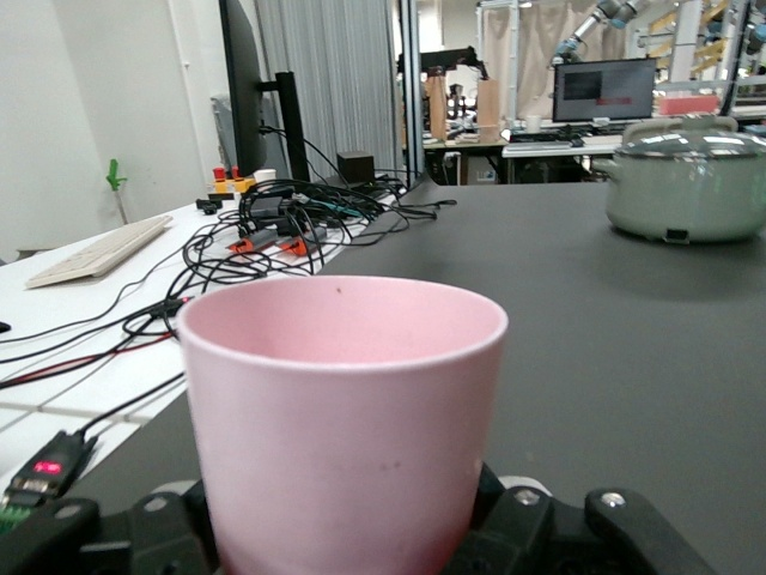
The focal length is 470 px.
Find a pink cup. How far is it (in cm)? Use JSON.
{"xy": [341, 392], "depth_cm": 9.4}
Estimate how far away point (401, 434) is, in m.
0.100
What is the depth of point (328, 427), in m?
0.096
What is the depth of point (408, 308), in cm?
16.7
